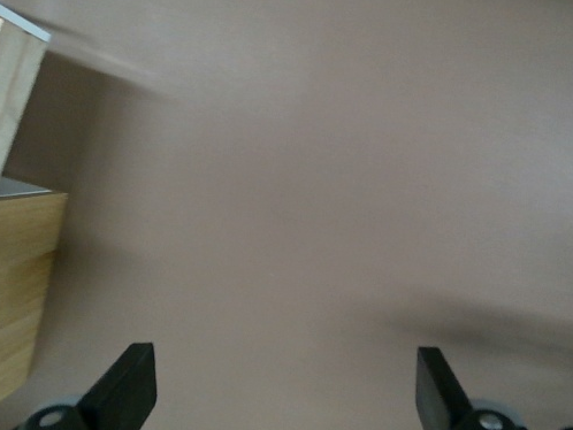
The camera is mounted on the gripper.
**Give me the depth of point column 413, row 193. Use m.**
0.527 m.

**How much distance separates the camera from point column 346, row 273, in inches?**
21.5 in.

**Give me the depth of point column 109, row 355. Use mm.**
593 mm.

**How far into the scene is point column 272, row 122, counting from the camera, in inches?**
21.0 in.

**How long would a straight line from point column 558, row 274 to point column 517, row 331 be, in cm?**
8.7 cm.

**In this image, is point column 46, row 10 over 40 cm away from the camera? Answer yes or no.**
Yes.

